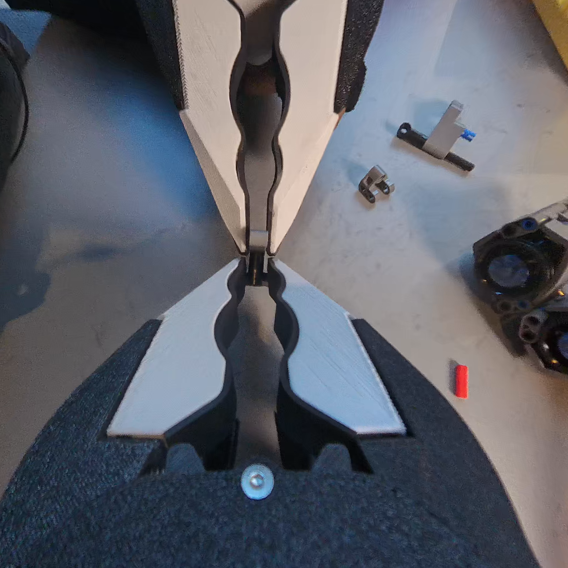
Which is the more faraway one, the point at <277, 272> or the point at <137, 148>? the point at <137, 148>
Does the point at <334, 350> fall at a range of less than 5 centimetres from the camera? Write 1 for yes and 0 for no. 0
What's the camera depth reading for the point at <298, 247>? 17.6 centimetres
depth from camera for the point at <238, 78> 12.4 centimetres
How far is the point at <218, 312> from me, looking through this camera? 9.6 centimetres
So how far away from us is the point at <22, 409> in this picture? 12.9 centimetres
